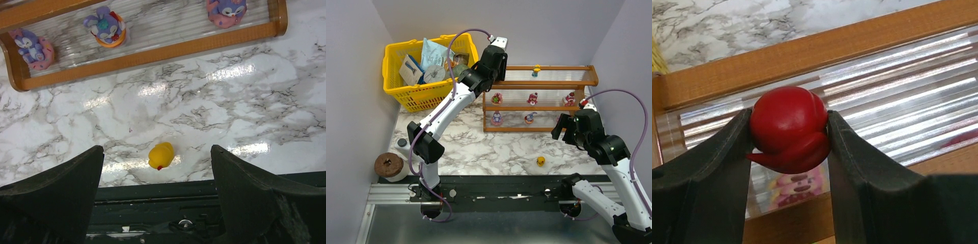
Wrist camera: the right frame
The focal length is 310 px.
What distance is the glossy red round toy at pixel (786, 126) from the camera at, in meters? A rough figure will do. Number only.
0.12
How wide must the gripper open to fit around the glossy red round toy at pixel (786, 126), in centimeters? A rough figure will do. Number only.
3
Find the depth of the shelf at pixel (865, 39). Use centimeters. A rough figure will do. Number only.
18
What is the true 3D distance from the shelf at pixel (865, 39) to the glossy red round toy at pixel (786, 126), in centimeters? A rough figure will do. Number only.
8
